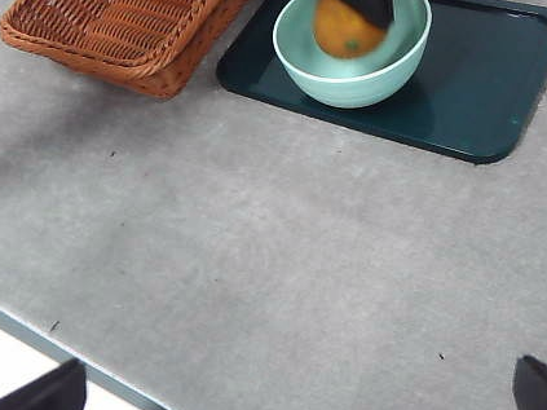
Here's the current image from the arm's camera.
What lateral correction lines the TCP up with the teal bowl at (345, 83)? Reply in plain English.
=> Lining my fingers up with the teal bowl at (345, 83) takes a sideways move of 1.3 inches to the right.
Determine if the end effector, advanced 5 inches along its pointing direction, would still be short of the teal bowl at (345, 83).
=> Yes.
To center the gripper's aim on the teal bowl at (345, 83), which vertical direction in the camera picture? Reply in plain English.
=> Going by the hand-eye camera, the hand must shift toward the teal bowl at (345, 83) up.
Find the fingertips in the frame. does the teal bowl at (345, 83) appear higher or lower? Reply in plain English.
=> In the frame, the teal bowl at (345, 83) appears higher than the fingertips.
